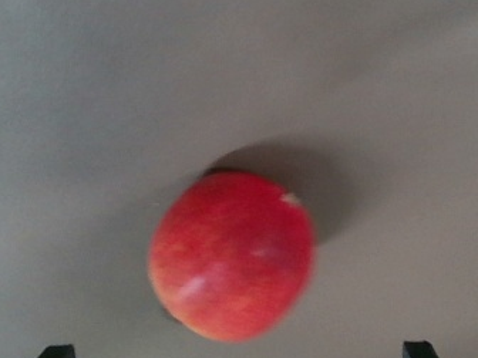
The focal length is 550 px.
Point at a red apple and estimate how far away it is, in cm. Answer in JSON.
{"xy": [234, 243], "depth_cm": 23.5}
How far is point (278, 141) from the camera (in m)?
0.27
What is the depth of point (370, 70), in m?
0.24
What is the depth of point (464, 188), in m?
0.28
